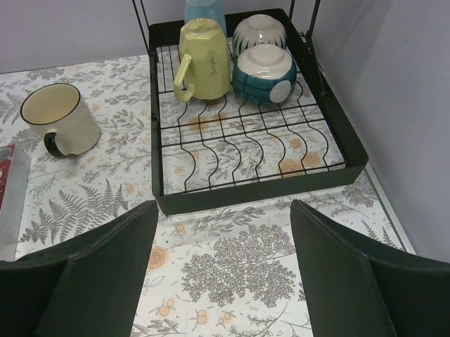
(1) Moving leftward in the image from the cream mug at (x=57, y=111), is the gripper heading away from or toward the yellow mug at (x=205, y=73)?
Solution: away from
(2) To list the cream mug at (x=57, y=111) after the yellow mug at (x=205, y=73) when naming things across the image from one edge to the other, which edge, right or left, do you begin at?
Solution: right
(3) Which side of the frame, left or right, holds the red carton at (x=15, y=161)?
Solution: left
